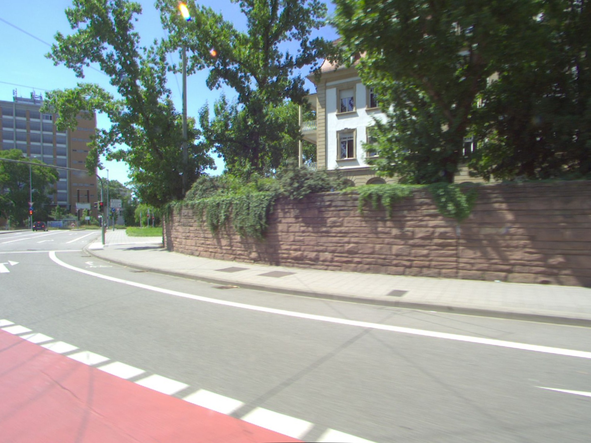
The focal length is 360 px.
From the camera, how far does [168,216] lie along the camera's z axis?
19.9 meters

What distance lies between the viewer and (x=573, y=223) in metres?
8.20

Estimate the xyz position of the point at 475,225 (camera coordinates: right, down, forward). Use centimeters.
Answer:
(462, 8, 918)

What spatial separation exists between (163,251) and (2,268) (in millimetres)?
6905

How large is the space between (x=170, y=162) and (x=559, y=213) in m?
19.5

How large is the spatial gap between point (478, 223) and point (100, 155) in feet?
71.7

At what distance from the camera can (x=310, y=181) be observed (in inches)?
464

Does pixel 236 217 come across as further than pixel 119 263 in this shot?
No

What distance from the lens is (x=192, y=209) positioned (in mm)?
17035

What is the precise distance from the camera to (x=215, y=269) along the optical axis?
1225 cm

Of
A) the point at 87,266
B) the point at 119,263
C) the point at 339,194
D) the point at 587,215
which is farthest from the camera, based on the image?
the point at 119,263

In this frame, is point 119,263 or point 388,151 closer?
point 388,151

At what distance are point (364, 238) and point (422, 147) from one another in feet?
17.0

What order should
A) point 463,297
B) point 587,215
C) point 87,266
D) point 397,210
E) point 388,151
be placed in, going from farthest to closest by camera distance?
point 87,266
point 388,151
point 397,210
point 587,215
point 463,297

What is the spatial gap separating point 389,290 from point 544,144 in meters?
7.13

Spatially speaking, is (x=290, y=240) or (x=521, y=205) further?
(x=290, y=240)

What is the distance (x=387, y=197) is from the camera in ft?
33.6

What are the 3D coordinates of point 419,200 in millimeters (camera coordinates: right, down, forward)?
(3409, -551, 9924)

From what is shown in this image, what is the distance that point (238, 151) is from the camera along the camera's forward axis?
87.2 ft

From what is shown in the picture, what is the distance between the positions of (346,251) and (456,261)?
316 cm

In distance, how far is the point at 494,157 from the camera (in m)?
15.5

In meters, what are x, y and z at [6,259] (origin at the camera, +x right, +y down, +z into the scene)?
(-12.69, 1.60, 16.26)

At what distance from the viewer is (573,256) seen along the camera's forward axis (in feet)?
27.0
